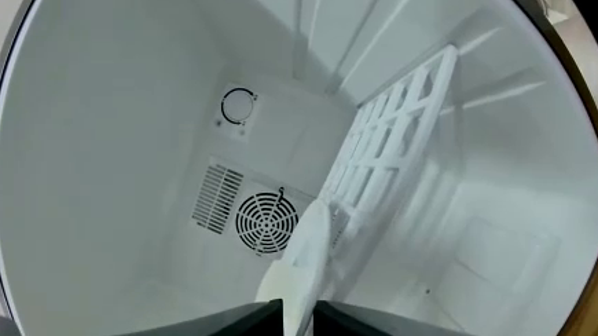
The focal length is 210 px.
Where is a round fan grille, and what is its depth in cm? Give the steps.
Location: (266, 216)
Edges: (242, 241), (292, 204)
Apparent size = √((292 - 242)² + (241 - 204)²) = 62 px
True size ≈ 8.2 cm
Depth = focal length × true size / apparent size = 210 × 8.2 / 62 = 27.8 cm
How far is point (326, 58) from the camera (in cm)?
17.3
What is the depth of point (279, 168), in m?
0.26
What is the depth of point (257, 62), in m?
0.22
